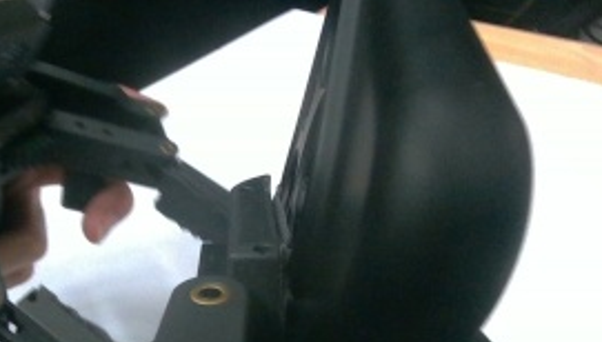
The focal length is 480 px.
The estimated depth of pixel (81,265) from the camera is 0.342 metres.
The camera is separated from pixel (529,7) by 1.513 metres.
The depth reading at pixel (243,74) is 0.535 metres.
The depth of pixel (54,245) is 0.363 metres.
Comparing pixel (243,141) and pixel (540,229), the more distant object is pixel (243,141).
